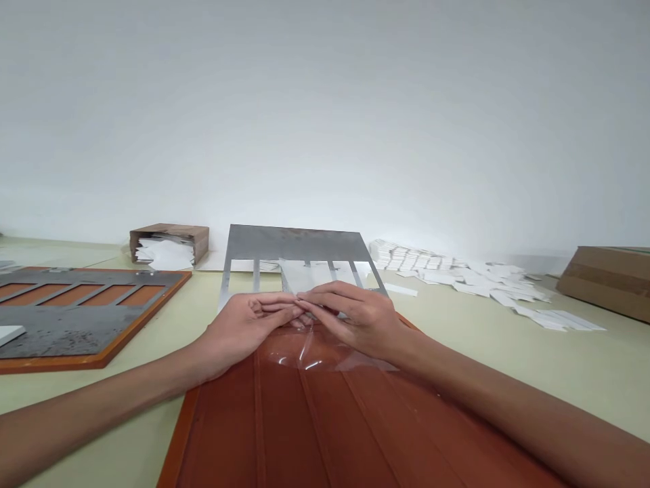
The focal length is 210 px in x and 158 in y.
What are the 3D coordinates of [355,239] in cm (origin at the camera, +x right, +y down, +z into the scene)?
(6.9, -1.4, 48.3)

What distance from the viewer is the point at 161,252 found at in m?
0.490

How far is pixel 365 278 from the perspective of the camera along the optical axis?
16.14 inches

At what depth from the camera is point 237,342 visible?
0.636 feet

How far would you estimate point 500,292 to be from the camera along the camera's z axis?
1.895 feet

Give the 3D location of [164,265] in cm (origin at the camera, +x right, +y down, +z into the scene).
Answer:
(-36.5, 6.6, 46.7)

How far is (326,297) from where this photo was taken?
22.4cm

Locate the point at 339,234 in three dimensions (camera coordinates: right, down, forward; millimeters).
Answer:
(32, -27, 476)

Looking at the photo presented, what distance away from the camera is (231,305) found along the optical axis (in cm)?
22.4

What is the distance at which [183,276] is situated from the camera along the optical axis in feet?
1.400

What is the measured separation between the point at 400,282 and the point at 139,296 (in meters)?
0.570

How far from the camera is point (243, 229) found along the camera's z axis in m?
0.401

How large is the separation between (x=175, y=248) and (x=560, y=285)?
1.086 meters

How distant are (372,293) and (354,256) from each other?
22.6 cm

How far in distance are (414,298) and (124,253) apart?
0.715 meters

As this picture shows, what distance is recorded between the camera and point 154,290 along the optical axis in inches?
13.87
